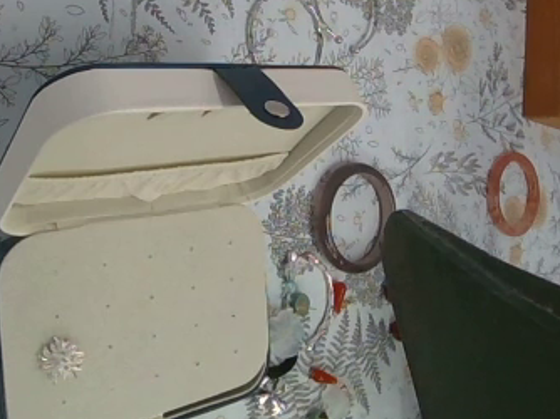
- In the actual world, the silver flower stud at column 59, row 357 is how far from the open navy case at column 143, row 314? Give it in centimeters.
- 4.8 cm
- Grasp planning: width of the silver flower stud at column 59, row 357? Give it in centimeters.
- 2.2 cm
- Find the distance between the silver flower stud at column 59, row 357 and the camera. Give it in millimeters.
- 303 mm
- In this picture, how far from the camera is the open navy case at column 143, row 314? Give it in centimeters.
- 33.1 cm
